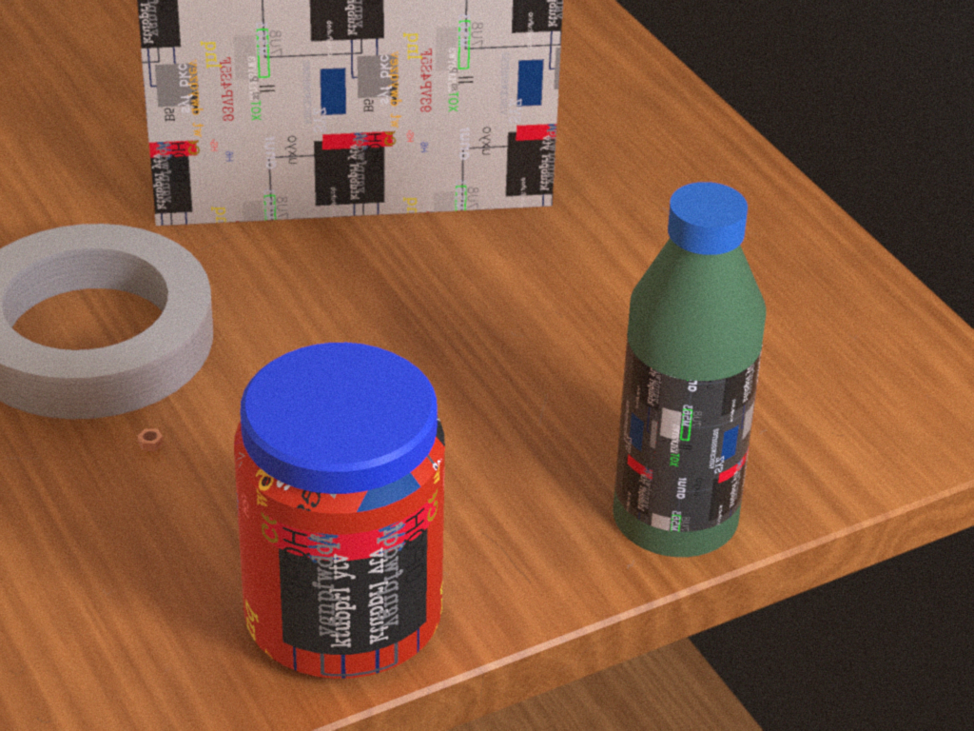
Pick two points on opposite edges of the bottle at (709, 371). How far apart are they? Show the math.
Physical size ~ 5.3 cm
Edge pixels: (624, 362), (757, 376)
Size in the image = sqrt((757 - 624)**2 + (376 - 362)**2) = 134 px
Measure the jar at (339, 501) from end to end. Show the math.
Physical size ~ 13.2 cm
Edge pixels: (339, 343), (339, 678)
Size in the image = 678 - 343 = 335 px
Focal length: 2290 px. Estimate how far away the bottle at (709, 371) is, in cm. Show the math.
Depth = focal length * physical size / size in the image = 2290 * 5.3 / 134 = 90.6 cm
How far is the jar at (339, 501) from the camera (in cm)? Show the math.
Depth = focal length * physical size / size in the image = 2290 * 13.2 / 335 = 90.2 cm
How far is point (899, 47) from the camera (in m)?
1.396
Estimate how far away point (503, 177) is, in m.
1.146
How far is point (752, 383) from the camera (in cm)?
92.5
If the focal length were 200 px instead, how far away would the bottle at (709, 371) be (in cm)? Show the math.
Depth = focal length * physical size / size in the image = 200 * 5.3 / 134 = 7.9 cm
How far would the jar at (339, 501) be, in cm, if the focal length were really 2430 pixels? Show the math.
Depth = focal length * physical size / size in the image = 2430 * 13.2 / 335 = 95.7 cm
